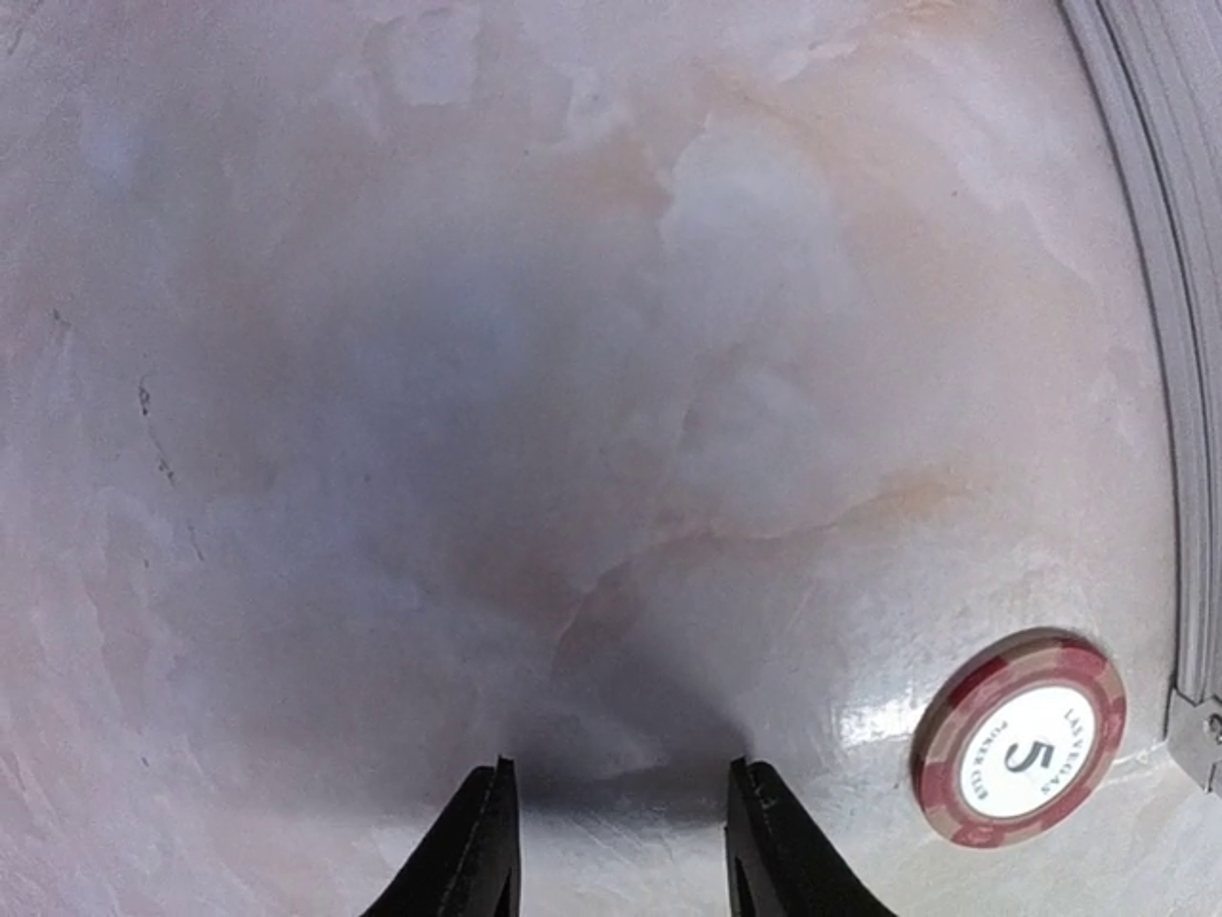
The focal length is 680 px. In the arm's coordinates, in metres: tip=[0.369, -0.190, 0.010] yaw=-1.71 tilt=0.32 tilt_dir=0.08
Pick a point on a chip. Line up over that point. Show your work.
Chip: pixel (1020, 736)
Going straight down, the gripper lands at: (622, 784)
Error right in the picture ~ 0.065 m
Error up in the picture ~ 0.006 m
Picture right, in the arm's axes = (cos(yaw), sin(yaw)) = (cos(-1.71), sin(-1.71)) = (-0.139, -0.990)
Picture up, in the arm's axes = (-sin(yaw), cos(yaw)) = (0.990, -0.139)
Move = error right * picture right + error up * picture up = 0.065 * (-0.139, -0.990) + 0.006 * (0.990, -0.139) = (-0.003, -0.065) m
Target = tip + move = (0.369, -0.190) + (-0.003, -0.065) = (0.366, -0.255) m
Length of the move = sqrt((-0.003)**2 + (-0.065)**2) = 0.065 m
Lined up before moving (within 0.02 m)? 0.065 >= 0.02, so no
